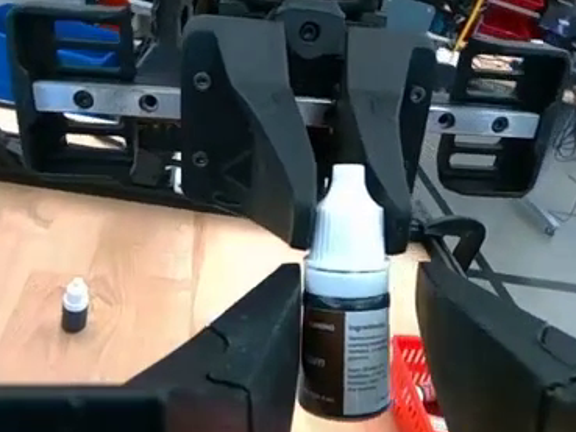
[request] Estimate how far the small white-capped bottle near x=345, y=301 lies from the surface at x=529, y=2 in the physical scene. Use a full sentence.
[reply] Measured point to point, the surface at x=529, y=2 and the small white-capped bottle near x=345, y=301 are 509.3 cm apart.
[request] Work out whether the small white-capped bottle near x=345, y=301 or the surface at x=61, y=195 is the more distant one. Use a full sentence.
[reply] Of the small white-capped bottle near x=345, y=301 and the surface at x=61, y=195, the camera is farther from the surface at x=61, y=195.
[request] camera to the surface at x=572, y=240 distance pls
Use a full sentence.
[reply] The distance between the lens and the surface at x=572, y=240 is 277.3 cm.
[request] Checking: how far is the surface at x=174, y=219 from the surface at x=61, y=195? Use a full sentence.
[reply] distance from the surface at x=174, y=219 to the surface at x=61, y=195 is roughly 12.0 cm
